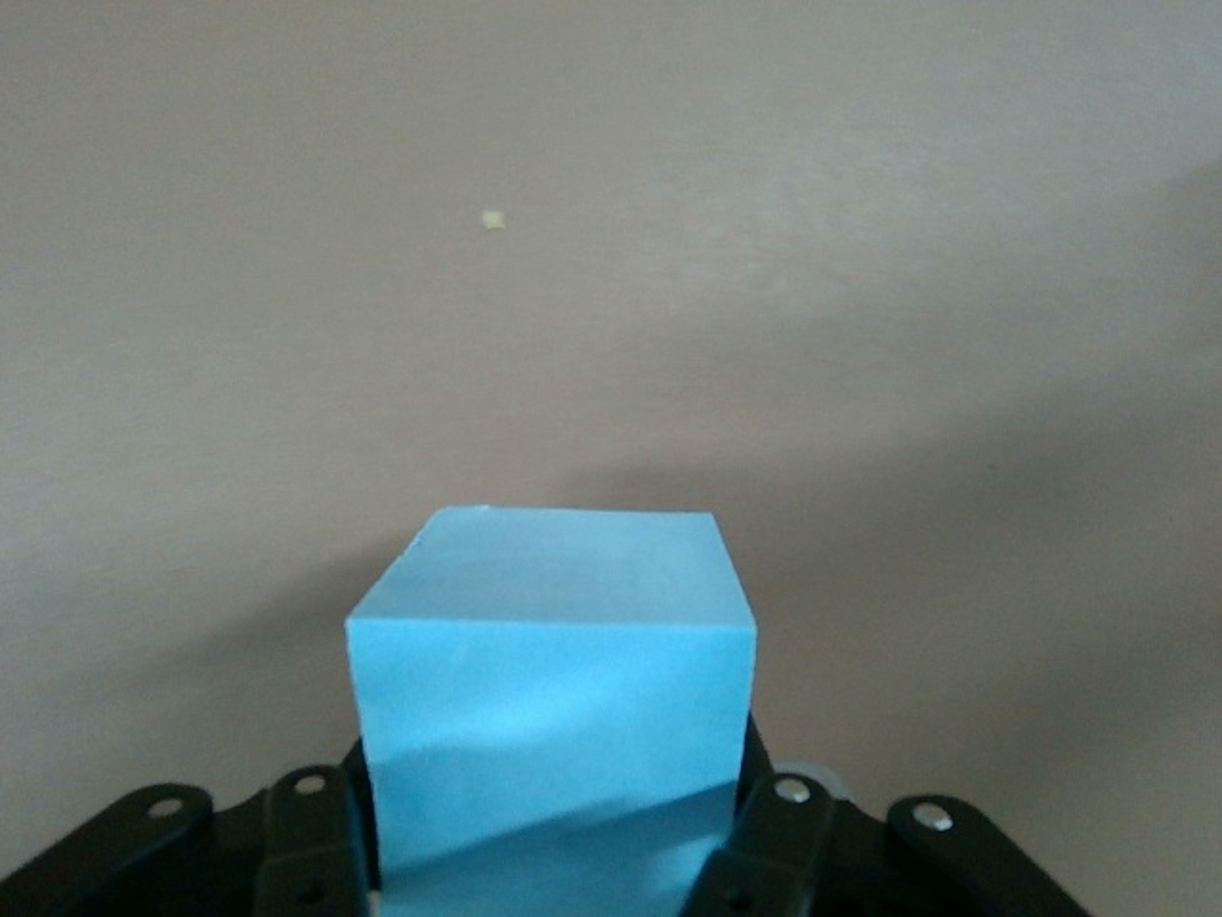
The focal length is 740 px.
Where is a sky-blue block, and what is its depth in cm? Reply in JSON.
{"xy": [554, 660], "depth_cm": 11.1}
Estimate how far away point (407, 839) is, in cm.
11.7
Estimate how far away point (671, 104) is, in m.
0.230
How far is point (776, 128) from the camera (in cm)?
23.7
